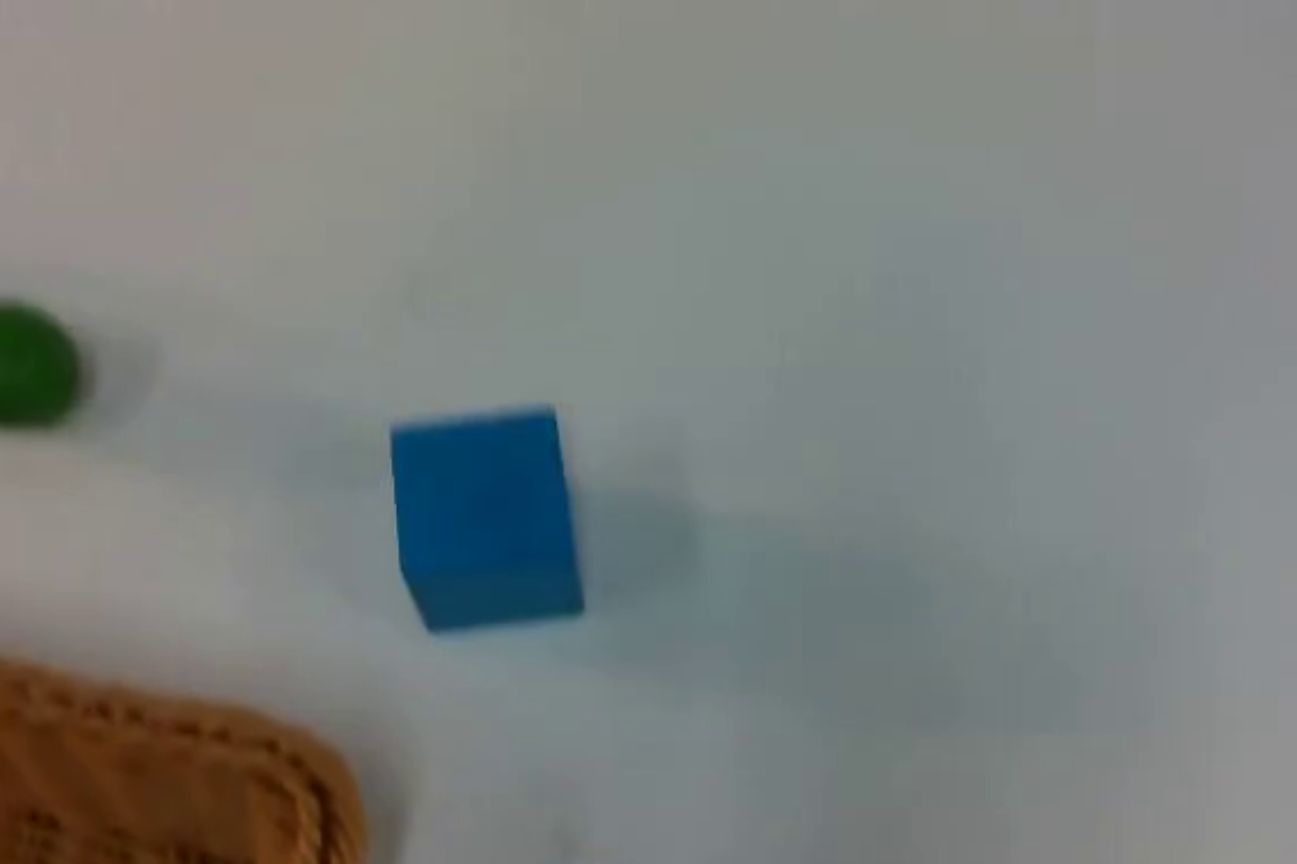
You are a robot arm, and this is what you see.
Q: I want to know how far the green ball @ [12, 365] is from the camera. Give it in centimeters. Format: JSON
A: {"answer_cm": 43.3}
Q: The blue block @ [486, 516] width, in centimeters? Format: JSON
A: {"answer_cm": 4.9}
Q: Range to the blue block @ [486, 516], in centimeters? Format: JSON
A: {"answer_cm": 39.7}
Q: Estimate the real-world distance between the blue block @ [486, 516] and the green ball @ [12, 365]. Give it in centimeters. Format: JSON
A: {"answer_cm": 16.1}
